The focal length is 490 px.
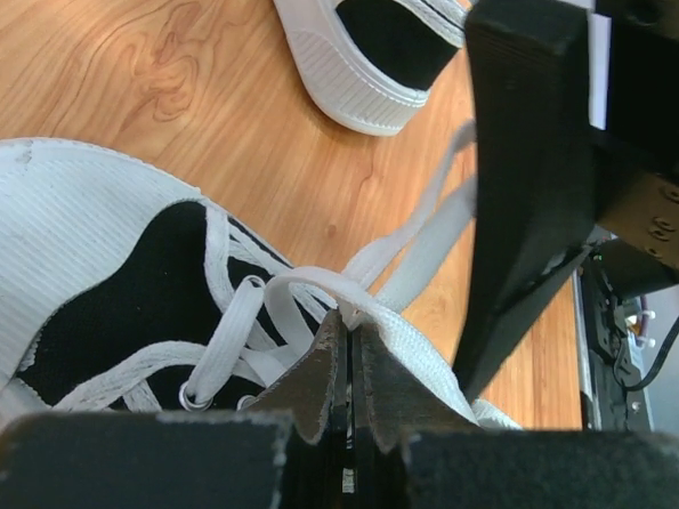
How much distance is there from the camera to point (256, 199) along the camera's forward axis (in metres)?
0.23

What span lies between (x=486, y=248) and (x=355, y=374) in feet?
0.16

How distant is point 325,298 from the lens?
0.18 m

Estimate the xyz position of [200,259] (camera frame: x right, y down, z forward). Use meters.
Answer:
(-0.043, 0.002, 0.155)

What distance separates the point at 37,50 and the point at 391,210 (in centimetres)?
19.2

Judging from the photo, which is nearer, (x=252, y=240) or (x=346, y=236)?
(x=252, y=240)

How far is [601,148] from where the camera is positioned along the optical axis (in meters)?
0.12

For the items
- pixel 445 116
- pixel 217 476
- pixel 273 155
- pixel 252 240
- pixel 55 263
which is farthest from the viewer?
pixel 445 116

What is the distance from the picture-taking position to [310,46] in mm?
272

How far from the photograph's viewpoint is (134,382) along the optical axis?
0.12 meters

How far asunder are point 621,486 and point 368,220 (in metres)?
0.26

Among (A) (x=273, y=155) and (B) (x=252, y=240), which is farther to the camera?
(A) (x=273, y=155)

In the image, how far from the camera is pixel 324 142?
0.28 m

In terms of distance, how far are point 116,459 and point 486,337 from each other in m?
0.12

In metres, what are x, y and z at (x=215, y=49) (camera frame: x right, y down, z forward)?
(-0.062, -0.103, 0.251)

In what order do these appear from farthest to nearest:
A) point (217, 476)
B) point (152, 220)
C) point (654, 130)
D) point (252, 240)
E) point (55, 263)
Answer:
point (252, 240) → point (152, 220) → point (55, 263) → point (654, 130) → point (217, 476)

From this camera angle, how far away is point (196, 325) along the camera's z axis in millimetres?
143

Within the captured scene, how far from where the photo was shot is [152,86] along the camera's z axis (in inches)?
8.53

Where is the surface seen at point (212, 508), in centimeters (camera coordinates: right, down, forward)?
(-0.8, 1.6, 3.0)

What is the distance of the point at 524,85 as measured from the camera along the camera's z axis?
9.0 cm

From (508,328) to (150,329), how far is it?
99mm

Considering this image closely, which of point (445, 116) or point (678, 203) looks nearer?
point (678, 203)

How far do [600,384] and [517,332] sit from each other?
1.109 feet
